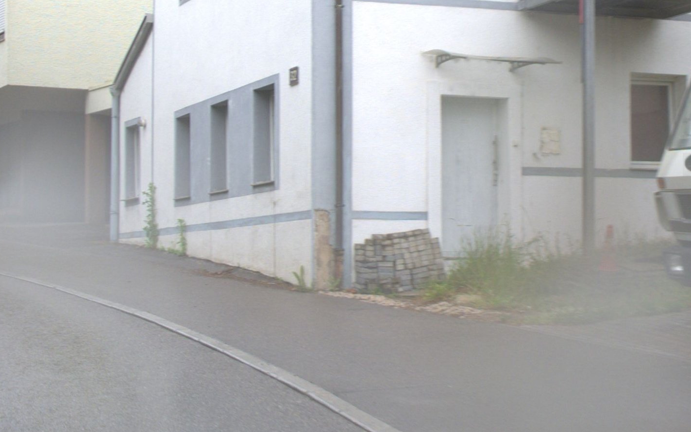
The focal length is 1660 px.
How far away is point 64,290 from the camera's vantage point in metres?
20.7

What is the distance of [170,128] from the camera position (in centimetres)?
2589

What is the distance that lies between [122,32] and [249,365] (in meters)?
22.6

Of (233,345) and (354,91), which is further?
(354,91)

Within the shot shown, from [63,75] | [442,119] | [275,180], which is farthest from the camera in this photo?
[63,75]

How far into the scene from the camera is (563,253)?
2018 centimetres

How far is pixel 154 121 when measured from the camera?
2687 cm

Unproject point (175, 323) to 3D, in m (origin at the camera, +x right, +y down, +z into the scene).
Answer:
(-1.70, 1.07, 16.68)

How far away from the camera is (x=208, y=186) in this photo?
23.8m

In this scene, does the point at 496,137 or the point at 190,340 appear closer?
the point at 190,340

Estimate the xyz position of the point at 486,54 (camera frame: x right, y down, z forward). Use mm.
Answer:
(1687, -1921, 19879)

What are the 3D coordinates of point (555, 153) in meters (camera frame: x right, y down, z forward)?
(2.54, -0.75, 20.16)

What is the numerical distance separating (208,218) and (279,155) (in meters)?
2.79

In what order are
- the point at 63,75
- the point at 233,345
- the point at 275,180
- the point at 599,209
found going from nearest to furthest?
1. the point at 233,345
2. the point at 599,209
3. the point at 275,180
4. the point at 63,75

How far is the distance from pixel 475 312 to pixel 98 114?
2347cm

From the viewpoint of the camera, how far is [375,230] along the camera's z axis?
19.3 m

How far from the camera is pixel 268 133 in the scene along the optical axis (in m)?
21.3

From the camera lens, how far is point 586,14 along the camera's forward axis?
2009cm

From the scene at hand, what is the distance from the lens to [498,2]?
19993mm

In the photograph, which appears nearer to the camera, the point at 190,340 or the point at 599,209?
the point at 190,340

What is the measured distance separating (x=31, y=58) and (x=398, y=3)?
16.4 meters

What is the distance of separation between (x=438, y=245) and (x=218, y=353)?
5851 mm

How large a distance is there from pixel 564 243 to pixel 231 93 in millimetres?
5353
